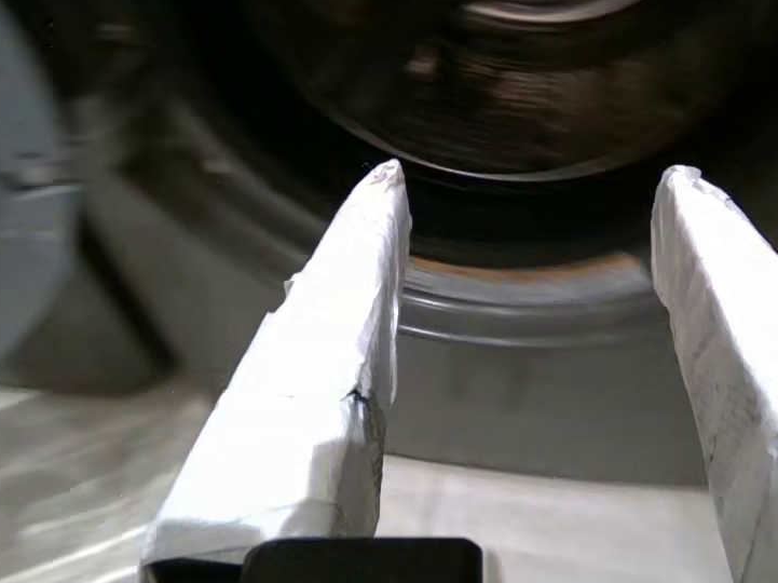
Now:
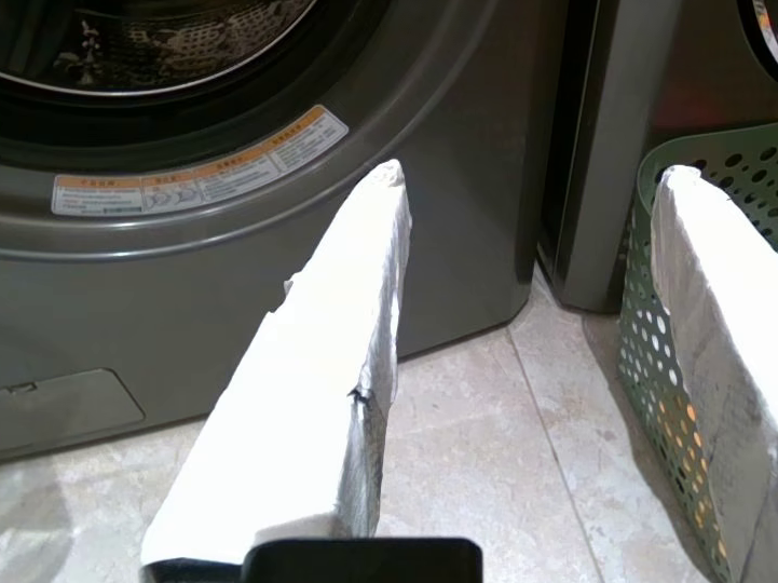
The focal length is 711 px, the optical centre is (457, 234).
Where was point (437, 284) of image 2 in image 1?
[680, 435]
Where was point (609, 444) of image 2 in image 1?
out of view
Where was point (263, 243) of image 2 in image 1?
[525, 355]
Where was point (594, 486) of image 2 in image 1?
out of view
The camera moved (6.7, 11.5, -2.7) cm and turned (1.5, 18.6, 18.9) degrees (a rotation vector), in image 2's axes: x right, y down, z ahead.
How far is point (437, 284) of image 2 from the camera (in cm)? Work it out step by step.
Match in image 1: (680, 435)
Lens distortion: small
Corrected for the turn = (680, 435) rotated by (-1.5, -18.6, -18.9) degrees = (499, 400)
Shift in y = 400 − 284 = 116 px
Pixels from centre = 400 − 234 = 166 px
Depth = (focal length × move down − pixels from centre × move ahead) ÷ shift = (711 × 11.5 − 166 × (-2.7)) ÷ 116 = (8176.5 − (-448.2)) ÷ 116 = 8624.7 ÷ 116 = 74.4 cm
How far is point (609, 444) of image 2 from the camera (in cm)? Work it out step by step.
Match in image 1: out of view, so can't triangulate
Estimated depth ≈ 76.7 cm
